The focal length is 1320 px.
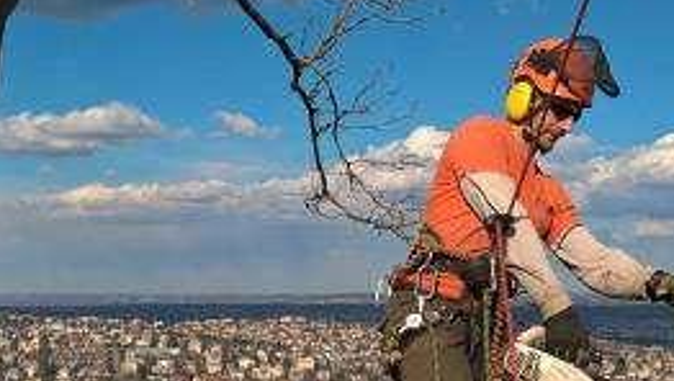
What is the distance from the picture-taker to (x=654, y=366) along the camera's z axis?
11.6 m

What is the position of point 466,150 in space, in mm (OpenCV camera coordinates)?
(443, -134, 4516)

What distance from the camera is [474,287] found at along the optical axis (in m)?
4.64

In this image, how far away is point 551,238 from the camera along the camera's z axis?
4826 mm

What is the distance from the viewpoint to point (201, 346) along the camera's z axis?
79.3 metres

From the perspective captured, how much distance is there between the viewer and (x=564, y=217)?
15.9 feet

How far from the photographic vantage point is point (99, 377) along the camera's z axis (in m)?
70.1

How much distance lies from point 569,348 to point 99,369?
232ft

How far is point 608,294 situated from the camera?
4625 mm

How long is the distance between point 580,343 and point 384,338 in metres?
0.70

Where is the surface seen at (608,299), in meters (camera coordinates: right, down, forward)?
(0.97, 0.39, 4.69)

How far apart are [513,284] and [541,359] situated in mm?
279

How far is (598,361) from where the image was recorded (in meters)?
4.78

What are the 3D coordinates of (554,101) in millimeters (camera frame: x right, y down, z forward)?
(741, -300, 4524)

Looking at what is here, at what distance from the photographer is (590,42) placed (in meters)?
4.57
